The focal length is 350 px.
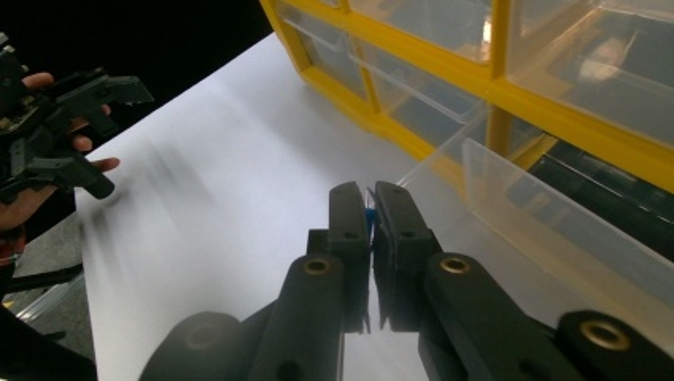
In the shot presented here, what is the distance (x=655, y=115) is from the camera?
0.370 ft

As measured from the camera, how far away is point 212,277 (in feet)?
0.96

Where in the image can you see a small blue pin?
(369,216)

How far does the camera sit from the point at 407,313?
0.08 metres

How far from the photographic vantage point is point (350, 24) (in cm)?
22.8

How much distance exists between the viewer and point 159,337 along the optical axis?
0.28m

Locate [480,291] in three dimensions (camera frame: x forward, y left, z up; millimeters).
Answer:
(63, -26, -19)

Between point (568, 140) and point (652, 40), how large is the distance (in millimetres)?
46

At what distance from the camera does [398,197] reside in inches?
3.75

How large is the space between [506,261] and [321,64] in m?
0.25

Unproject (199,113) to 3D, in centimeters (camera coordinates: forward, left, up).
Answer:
(43.8, 17.4, 9.7)

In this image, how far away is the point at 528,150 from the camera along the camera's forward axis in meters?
0.23

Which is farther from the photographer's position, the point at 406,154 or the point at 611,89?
the point at 406,154

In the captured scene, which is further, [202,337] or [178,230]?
[178,230]

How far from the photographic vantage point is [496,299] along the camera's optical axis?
0.06 m

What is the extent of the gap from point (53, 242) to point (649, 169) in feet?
6.51

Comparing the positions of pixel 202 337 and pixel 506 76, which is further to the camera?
pixel 506 76

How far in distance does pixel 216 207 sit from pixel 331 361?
31.0cm
